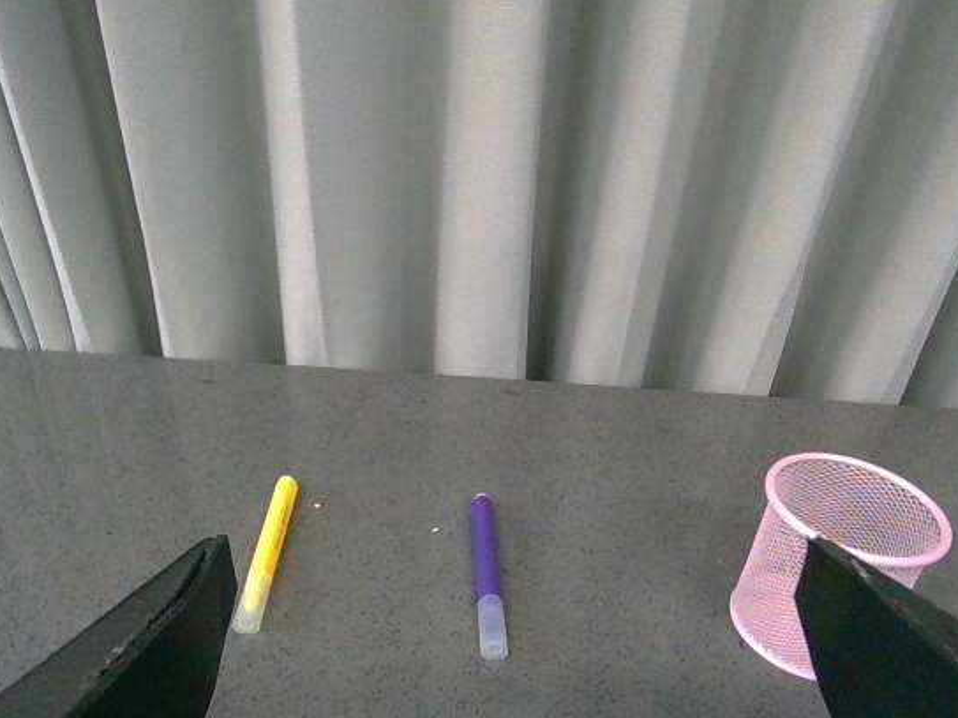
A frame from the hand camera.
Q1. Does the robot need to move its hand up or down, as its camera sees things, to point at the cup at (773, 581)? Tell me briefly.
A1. The answer is down.

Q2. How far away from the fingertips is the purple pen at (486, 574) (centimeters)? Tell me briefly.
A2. That's about 33.9 centimetres.

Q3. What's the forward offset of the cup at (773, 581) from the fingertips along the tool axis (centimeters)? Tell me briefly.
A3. About 21.0 centimetres.

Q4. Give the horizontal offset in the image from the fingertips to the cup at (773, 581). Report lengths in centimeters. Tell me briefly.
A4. It's 17.3 centimetres to the right.

